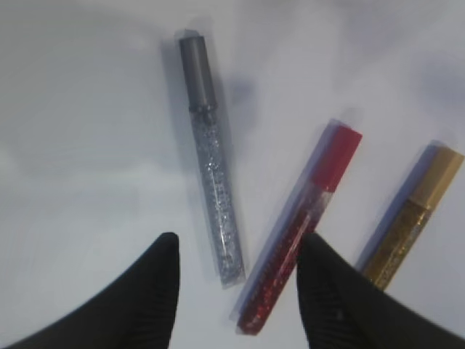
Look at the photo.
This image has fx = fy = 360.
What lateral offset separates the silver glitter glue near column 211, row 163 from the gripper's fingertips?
Left 0.013 m
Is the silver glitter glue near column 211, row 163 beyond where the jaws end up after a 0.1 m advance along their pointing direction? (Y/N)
N
